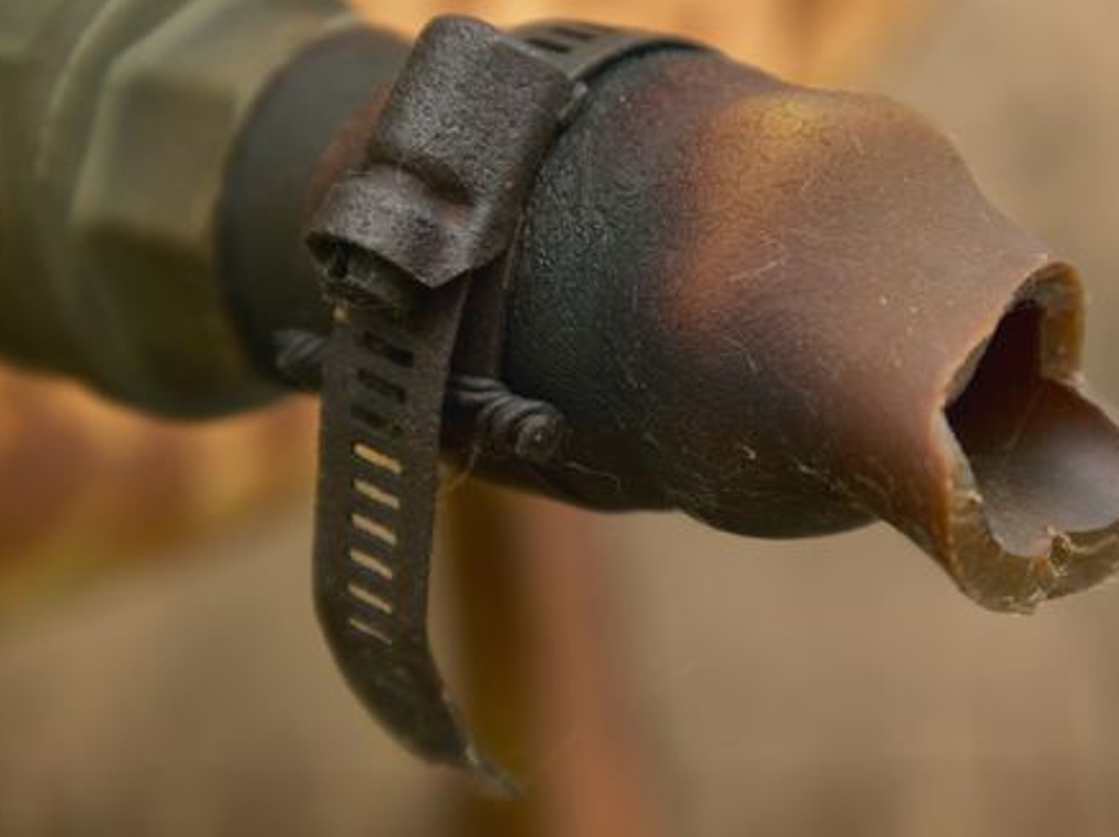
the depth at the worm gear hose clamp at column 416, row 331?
About 30.8 cm.
